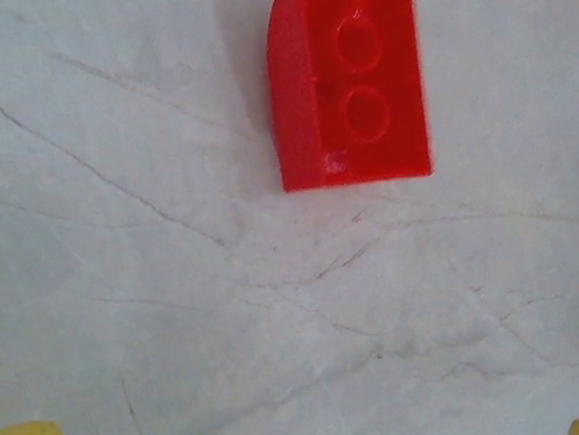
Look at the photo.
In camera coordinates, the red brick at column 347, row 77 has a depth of 5.1 inches.
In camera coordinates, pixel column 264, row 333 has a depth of 5.5 inches.
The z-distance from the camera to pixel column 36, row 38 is 4.7 inches.
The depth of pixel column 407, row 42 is 5.3 inches.
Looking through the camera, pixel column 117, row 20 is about 5.0 inches away.
